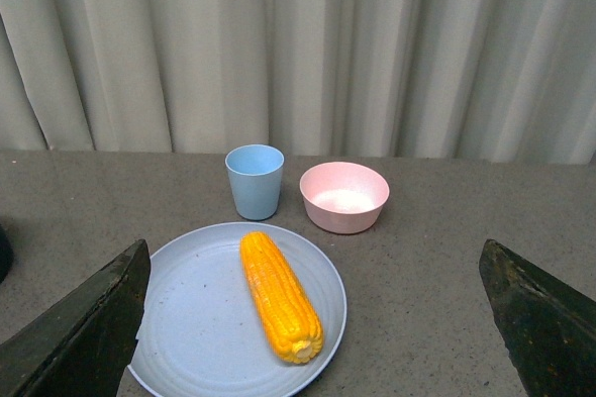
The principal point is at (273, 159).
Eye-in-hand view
Q: Work out the vector from the gripper's fingertips to the corn, giving x, y, z in m along the camera axes x right, y down, z forward.
A: (0.007, 0.120, 0.258)
